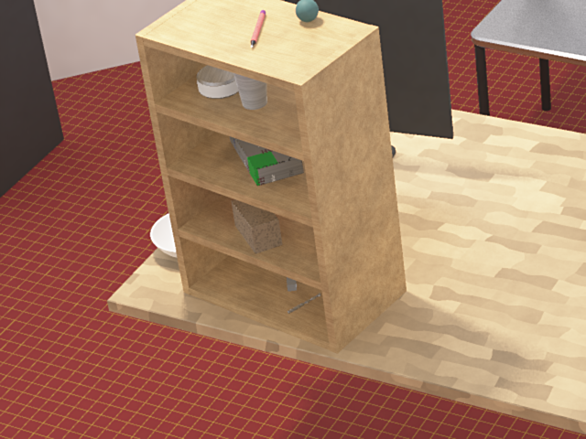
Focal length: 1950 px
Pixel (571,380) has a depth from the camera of 3.57 meters.
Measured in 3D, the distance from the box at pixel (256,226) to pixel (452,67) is 2.44 meters.
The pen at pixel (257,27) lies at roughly 3.54 meters from the camera.
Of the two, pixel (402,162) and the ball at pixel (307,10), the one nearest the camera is the ball at pixel (307,10).
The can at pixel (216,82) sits 3.64 meters from the camera.
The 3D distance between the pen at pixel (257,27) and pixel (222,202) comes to 0.48 meters.
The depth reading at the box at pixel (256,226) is 3.70 meters.
